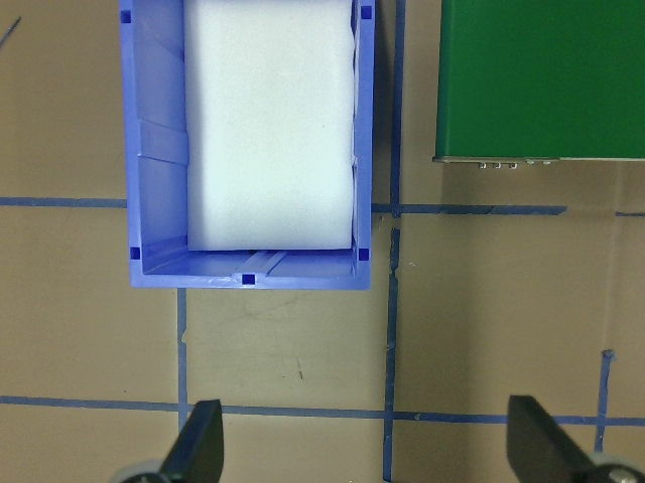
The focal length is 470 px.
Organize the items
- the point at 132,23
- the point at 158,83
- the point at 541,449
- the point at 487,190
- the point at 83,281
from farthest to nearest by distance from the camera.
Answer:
the point at 83,281
the point at 487,190
the point at 158,83
the point at 132,23
the point at 541,449

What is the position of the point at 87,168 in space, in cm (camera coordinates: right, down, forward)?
(-27.2, -8.4, 52.9)

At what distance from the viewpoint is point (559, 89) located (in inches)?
16.61

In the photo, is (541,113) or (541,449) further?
(541,113)

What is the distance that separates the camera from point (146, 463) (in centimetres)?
56.3

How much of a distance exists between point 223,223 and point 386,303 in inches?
7.89

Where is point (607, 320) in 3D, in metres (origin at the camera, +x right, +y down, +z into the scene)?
(0.310, 0.087, 0.514)

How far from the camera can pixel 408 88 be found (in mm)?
499

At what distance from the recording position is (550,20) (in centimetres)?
41.7

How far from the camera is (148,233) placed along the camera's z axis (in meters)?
0.41

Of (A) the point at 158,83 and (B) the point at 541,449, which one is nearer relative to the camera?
(B) the point at 541,449

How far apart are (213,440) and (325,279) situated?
260mm

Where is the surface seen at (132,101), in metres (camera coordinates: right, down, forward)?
(-0.158, -0.115, 0.380)

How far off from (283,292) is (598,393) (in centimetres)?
37.3

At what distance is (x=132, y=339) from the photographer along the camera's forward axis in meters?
0.55

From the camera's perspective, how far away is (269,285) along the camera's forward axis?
0.39 m

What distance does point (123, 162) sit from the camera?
52.6 centimetres

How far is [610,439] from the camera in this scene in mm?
529

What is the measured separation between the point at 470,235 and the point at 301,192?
0.19 meters

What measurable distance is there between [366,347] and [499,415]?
0.17 meters

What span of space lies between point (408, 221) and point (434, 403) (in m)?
0.21

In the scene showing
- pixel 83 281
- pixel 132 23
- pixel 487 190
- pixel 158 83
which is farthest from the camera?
pixel 83 281

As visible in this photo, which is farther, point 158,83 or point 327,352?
point 327,352
